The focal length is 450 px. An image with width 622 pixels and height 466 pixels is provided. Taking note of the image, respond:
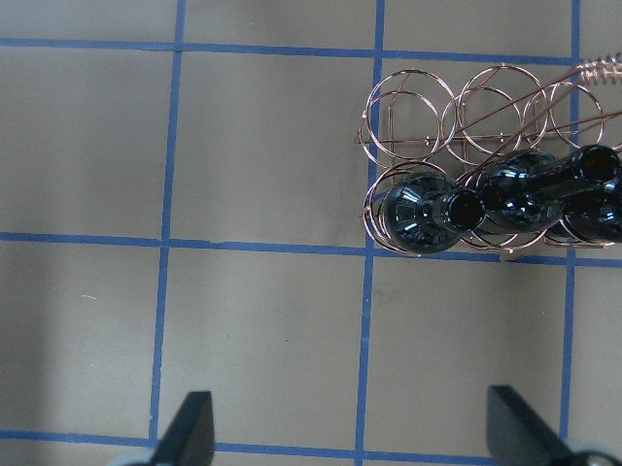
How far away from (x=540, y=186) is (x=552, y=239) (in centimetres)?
17.5

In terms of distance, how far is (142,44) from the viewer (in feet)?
1.79

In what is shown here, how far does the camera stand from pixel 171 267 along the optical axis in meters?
0.54

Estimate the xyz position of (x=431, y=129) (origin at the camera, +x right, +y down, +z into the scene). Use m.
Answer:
(0.137, -0.121, 0.540)

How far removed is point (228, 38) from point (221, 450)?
1.628 ft

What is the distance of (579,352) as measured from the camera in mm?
529

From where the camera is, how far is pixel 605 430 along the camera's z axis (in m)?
0.53

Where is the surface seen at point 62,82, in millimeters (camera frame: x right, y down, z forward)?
(-311, -182, 547)

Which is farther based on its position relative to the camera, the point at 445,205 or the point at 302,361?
the point at 302,361

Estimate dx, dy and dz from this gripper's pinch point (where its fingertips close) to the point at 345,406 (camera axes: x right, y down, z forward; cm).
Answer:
(2.3, 14.9, 37.2)

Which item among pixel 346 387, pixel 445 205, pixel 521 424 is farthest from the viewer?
pixel 346 387

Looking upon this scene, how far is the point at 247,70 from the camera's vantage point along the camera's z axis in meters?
0.54

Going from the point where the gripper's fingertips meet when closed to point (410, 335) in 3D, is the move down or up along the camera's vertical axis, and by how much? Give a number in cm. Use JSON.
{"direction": "down", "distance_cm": 6.5}

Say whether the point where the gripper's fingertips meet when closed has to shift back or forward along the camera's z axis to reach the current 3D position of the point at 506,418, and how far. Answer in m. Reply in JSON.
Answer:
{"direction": "back", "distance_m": 0.030}

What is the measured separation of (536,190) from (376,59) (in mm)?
287

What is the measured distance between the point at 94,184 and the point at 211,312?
0.21 meters

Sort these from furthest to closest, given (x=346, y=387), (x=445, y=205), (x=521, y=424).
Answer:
(x=346, y=387) > (x=445, y=205) > (x=521, y=424)

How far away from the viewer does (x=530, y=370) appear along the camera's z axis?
52.9cm

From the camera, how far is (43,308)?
54.1 centimetres

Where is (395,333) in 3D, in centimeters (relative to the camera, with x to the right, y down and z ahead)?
(9.3, 12.3, 53.3)

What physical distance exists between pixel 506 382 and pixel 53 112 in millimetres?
634

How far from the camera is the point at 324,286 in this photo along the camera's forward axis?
536 millimetres

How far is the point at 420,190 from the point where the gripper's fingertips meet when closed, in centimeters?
23.3

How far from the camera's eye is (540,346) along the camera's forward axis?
53.0 cm

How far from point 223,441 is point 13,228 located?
1.186 feet

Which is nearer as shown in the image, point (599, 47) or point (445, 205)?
point (445, 205)
